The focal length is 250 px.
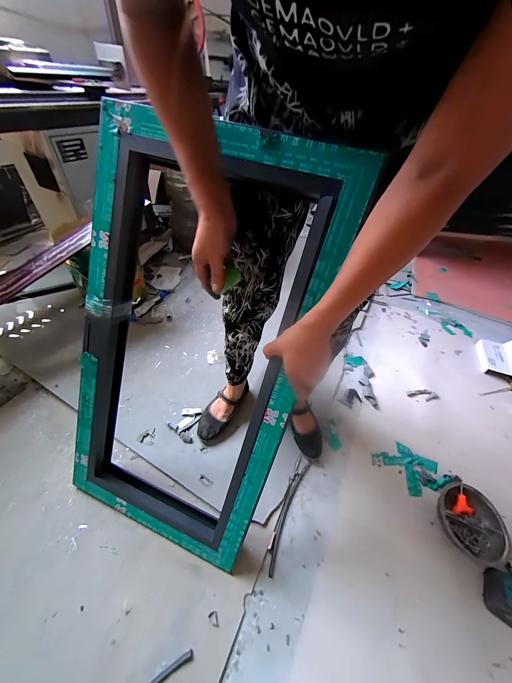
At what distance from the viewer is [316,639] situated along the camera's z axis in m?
0.557

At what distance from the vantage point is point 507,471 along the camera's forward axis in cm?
102.2

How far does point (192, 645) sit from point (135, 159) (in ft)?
3.149

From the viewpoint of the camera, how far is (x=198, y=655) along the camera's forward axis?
1.687 ft

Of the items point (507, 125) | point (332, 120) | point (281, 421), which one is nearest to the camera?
point (507, 125)

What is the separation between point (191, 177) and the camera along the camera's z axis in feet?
1.138

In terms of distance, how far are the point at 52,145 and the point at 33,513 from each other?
128.0 cm

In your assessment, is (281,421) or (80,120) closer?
(281,421)

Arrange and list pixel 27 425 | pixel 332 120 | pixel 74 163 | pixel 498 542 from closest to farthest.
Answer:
1. pixel 332 120
2. pixel 498 542
3. pixel 27 425
4. pixel 74 163

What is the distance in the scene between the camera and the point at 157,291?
1357 millimetres

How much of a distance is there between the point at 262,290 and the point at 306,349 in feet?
0.830

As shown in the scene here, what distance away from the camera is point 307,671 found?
528 millimetres

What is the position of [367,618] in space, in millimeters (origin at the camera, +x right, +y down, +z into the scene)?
(258, 640, 585)

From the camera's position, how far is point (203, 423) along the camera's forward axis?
830 mm

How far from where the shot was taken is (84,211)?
1.156 metres

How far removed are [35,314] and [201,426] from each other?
967mm

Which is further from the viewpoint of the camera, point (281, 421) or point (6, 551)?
point (6, 551)

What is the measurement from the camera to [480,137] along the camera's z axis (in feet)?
0.685

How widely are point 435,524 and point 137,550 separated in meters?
0.798

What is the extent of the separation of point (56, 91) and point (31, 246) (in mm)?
848

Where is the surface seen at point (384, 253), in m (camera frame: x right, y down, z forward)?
(0.149, -0.102, 0.293)

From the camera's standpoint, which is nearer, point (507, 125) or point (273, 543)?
point (507, 125)

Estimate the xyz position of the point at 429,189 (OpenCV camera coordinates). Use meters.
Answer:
(0.172, -0.151, 0.251)
